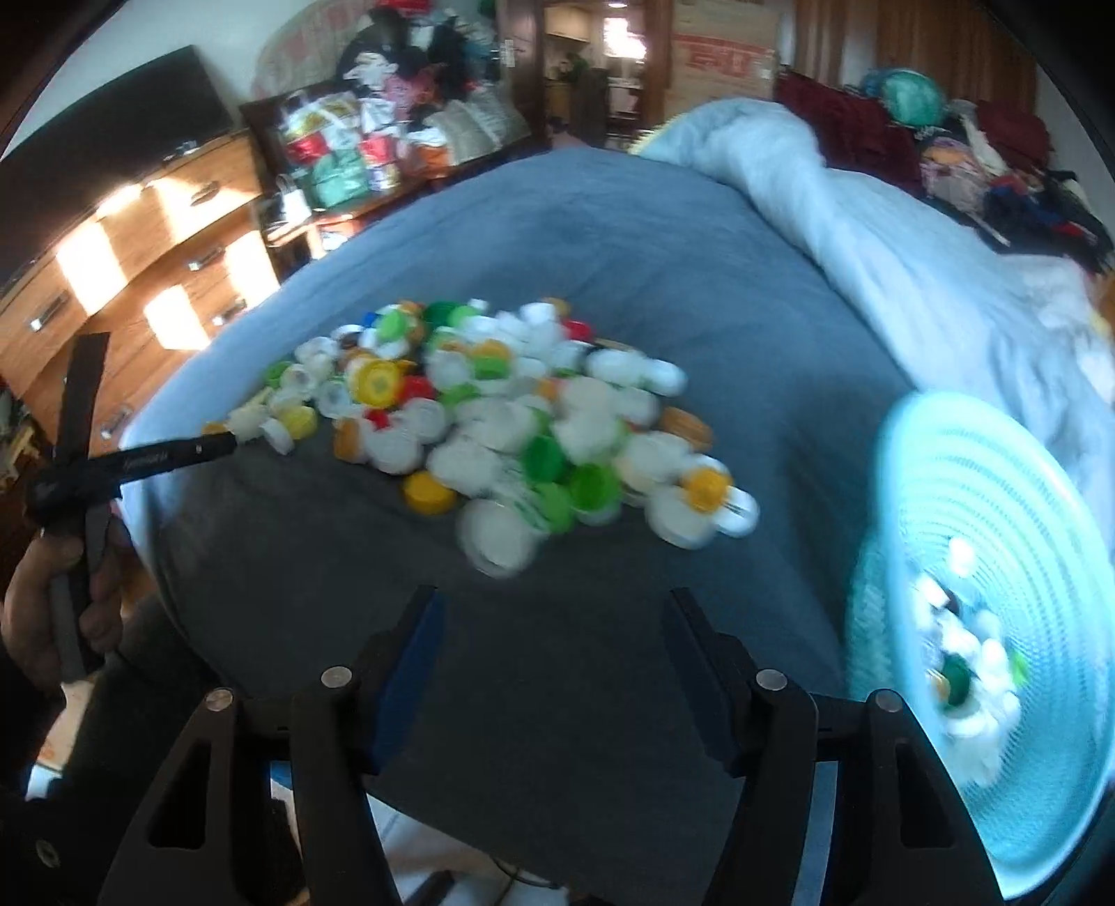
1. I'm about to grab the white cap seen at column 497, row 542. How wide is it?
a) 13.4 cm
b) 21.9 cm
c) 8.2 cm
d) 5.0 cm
d
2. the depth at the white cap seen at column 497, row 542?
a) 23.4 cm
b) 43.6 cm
a
